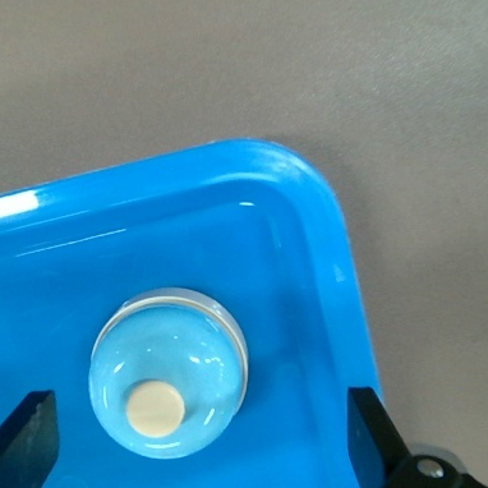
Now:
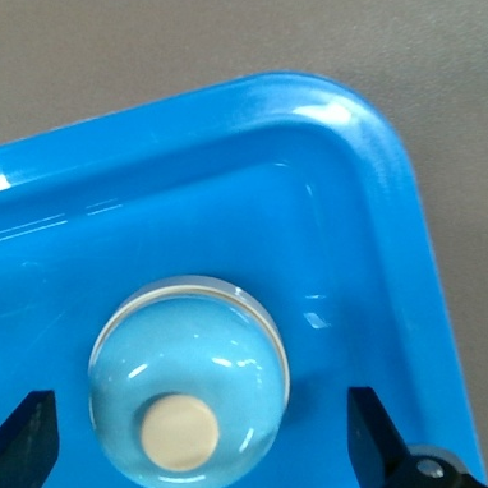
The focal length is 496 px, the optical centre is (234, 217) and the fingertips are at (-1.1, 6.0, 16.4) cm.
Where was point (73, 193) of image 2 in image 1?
[85, 222]
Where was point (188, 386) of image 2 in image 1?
[164, 375]
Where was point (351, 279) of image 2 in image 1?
[297, 296]
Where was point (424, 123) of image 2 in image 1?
[368, 173]
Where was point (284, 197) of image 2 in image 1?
[252, 228]
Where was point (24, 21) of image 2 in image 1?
[51, 82]
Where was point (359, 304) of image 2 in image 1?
[302, 315]
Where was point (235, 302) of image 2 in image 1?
[207, 311]
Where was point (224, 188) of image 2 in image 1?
[205, 219]
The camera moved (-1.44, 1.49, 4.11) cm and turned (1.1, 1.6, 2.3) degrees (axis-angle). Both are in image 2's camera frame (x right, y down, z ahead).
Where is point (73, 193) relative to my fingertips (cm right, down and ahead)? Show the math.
Match in image 1: (85, 222)
Lens distortion: small
Without the rotation = (85, 222) rotated by (-1.1, -1.6, -2.3) degrees = (70, 238)
Shift in y = 238 - 193 = 45 px
Pixels from centre = 238 - 217 = 21 px
Depth = (focal length * move down - pixels from centre * move ahead) / shift = (496 * 1.49 - 21 * 4.11) / 45 = (739.04 - 86.31) / 45 = 652.73 / 45 = 14.5 cm
Right of the camera = (x - centre x) * depth / focal length = (73 - 234) * 14.5 / 496 = -4.7 cm
Down from the camera = (y - centre y) * depth / focal length = (193 - 217) * 14.5 / 496 = -0.7 cm
From the fingertips = (right, down, depth) - fingertips = (-4.7, -0.7, 14.5) - (-1.1, 6.0, 16.4) = (-3.6, -6.7, -1.9) cm
Between the fingers? no
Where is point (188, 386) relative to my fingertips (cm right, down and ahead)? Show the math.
Match in image 1: (164, 375)
Lens distortion: small
Without the rotation = (164, 375) rotated by (-1.1, -1.6, -2.3) degrees = (156, 389)
Shift in x = 156 - 188 = -32 px
Pixels from centre = 156 - 234 = -78 px
Depth = (focal length * move right - pixels from centre * move ahead) / shift = (496 * (-1.44) - (-78) * 4.11) / (-32) = (-714.24 - (-320.58)) / (-32) = -393.66 / (-32) = 12.3 cm
Right of the camera = (x - centre x) * depth / focal length = (188 - 234) * 12.3 / 496 = -1.1 cm
Down from the camera = (y - centre y) * depth / focal length = (386 - 217) * 12.3 / 496 = 4.2 cm
From the fingertips = (right, down, depth) - fingertips = (-1.1, 4.2, 12.3) - (-1.1, 6.0, 16.4) = (0.0, -1.8, -4.1) cm
Between the fingers? no
